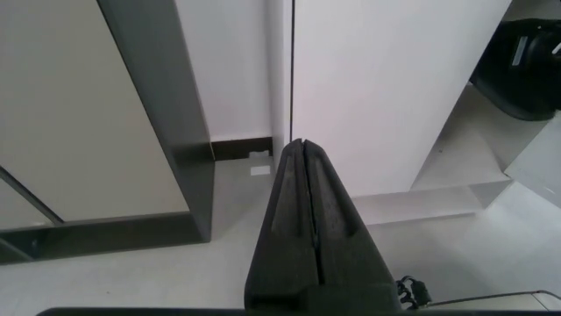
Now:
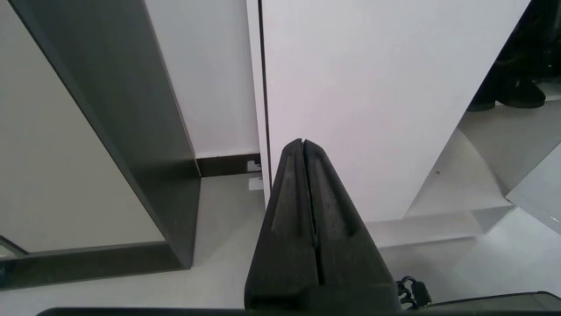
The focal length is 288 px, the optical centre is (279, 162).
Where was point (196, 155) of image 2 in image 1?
[211, 139]
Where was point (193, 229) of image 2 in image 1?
[210, 207]
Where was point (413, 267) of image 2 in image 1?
[419, 244]
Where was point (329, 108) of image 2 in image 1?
[344, 78]
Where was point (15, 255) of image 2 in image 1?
[52, 224]
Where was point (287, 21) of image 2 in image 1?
out of view
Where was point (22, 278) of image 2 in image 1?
[53, 251]
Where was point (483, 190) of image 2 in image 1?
[483, 166]
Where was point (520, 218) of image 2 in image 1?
[518, 192]
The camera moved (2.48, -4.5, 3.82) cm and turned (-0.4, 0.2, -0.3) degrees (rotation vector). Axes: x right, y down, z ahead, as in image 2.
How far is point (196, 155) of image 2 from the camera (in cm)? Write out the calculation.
Match in image 1: (211, 139)
Lens distortion: small
Without the rotation = (211, 139) rotated by (0.4, -0.2, 0.3) degrees = (210, 137)
Shift in y = 137 - 155 = -18 px
Pixels from centre = 137 - 162 = -25 px
Depth = (focal length × move down - pixels from centre × move ahead) / shift = (288 × (-4.5) - (-25) × 3.82) / (-18) = (-1296 - (-95.5)) / (-18) = -1200.5 / (-18) = 66.7 cm
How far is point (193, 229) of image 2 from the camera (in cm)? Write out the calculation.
Match in image 1: (210, 207)
Lens distortion: small
Without the rotation = (210, 207) rotated by (0.4, -0.2, 0.3) degrees = (209, 205)
Shift in y = 205 - 229 = -24 px
Pixels from centre = 205 - 162 = 43 px
Depth = (focal length × move down - pixels from centre × move ahead) / shift = (288 × (-4.5) - 43 × 3.82) / (-24) = (-1296 - 164.26) / (-24) = -1460.26 / (-24) = 60.8 cm
